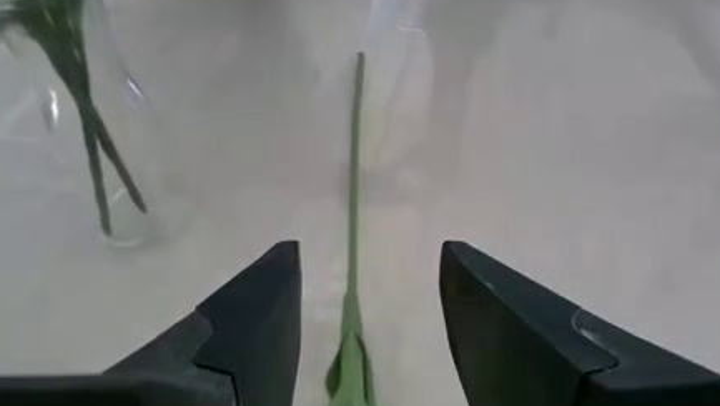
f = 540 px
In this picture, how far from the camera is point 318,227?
28.2 centimeters or so.

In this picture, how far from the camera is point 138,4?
42.2 centimeters or so.

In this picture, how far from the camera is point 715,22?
40.8 centimeters or so.

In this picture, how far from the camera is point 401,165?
31.2 centimeters or so.

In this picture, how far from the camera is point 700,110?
34.6 centimeters or so.

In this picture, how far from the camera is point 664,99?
35.3 centimeters or so.

